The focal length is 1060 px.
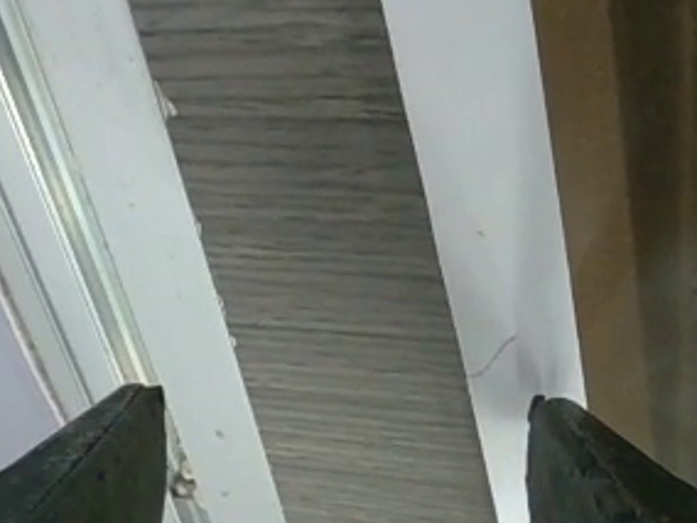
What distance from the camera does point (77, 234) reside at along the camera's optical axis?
0.198 m

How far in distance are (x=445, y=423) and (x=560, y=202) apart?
5.1 centimetres

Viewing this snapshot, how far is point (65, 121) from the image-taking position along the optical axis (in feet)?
0.592

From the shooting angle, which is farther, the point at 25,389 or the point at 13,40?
the point at 25,389

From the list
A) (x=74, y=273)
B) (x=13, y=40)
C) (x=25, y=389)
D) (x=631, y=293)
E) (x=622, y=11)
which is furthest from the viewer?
(x=25, y=389)

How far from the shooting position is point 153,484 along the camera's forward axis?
0.472ft

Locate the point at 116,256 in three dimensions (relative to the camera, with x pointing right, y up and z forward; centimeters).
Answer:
(-4.3, 0.1, 19.8)

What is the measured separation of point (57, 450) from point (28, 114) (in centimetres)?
8.2

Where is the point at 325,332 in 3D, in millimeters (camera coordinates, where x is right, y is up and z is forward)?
(-4, -11, 168)

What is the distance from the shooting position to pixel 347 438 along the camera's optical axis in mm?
182

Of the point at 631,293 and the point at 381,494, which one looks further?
the point at 381,494

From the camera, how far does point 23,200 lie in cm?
19.7

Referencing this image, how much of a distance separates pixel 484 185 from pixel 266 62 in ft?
0.107

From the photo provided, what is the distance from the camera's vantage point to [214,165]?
0.504 ft

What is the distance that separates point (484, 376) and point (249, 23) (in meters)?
0.062

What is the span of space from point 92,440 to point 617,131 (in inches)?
2.80

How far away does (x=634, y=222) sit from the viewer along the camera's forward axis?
0.133 m

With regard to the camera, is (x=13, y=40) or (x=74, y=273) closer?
(x=13, y=40)

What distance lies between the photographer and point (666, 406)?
0.495ft

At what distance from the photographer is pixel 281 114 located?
144mm

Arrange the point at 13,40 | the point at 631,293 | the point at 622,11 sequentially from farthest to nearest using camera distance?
the point at 13,40
the point at 631,293
the point at 622,11

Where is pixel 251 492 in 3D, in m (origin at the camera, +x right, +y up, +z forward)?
(-0.021, -0.050, 0.230)

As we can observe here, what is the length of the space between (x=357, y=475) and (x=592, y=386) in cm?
5.3
